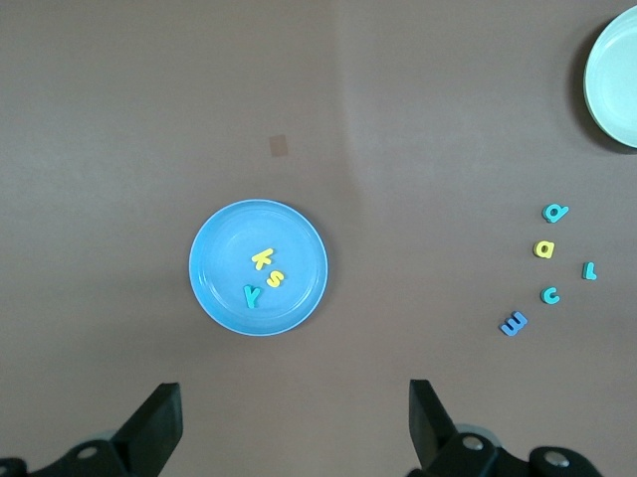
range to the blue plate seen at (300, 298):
57 cm
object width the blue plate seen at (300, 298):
20 cm
